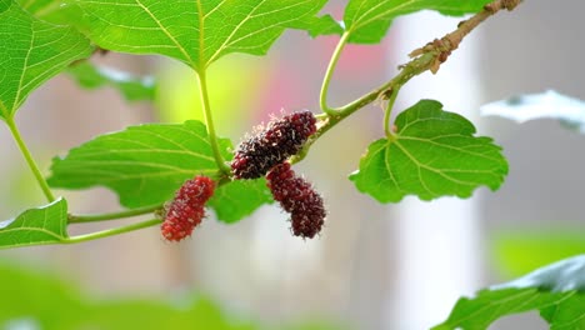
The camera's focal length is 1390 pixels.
The mulberry fruit at (273,145) length, in mm?
Approx. 24 millimeters.

For this image, determine the depth of the mulberry fruit at (273,145). [mm]
Approx. 342 millimeters.

